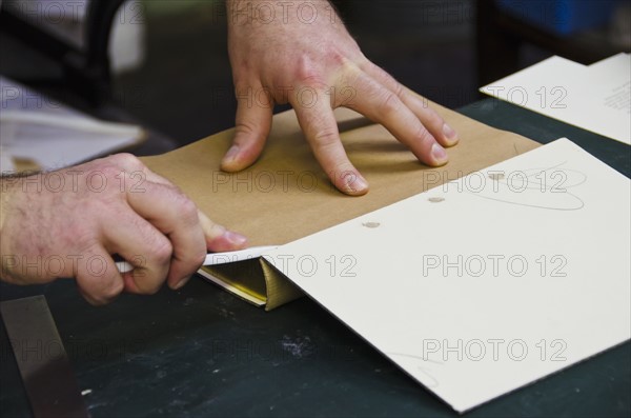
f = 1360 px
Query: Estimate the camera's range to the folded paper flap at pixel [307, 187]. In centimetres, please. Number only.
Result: 110.1
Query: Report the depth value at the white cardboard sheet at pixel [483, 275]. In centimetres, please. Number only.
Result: 96.0
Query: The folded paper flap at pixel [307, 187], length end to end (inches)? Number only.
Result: 12.4
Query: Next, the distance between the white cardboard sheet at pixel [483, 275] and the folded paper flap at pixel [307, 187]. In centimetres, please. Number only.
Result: 19.9
